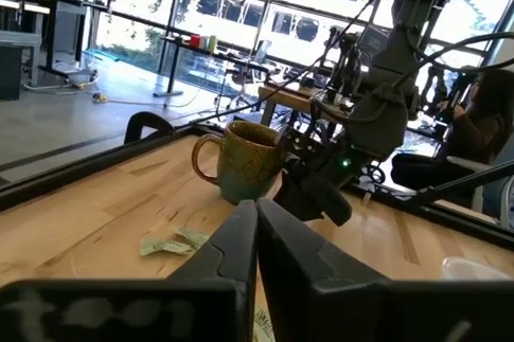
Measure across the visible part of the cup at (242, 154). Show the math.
Real size ≈ 12.7 cm
Opposite edges: (216, 184), (267, 127)
Size in pixels = sqrt((267 - 216)^2 + (184 - 127)^2) = 76 px
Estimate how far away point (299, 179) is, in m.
0.451
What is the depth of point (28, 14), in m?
3.674
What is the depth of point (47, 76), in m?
4.336
